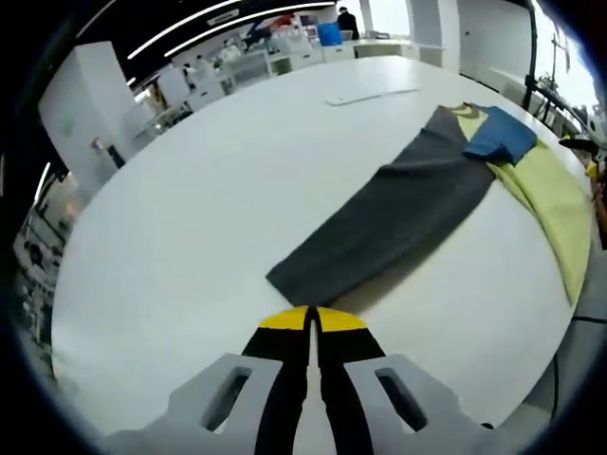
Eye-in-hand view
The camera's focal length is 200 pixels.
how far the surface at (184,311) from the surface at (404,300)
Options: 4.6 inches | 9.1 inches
9.1 inches
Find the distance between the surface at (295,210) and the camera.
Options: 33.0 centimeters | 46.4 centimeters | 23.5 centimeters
23.5 centimeters
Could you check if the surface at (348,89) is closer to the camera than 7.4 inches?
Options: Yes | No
No
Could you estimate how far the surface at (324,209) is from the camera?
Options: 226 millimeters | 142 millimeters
226 millimeters
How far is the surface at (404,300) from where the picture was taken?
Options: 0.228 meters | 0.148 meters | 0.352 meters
0.148 meters
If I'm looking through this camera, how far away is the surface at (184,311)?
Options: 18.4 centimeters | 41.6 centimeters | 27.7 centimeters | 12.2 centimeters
18.4 centimeters
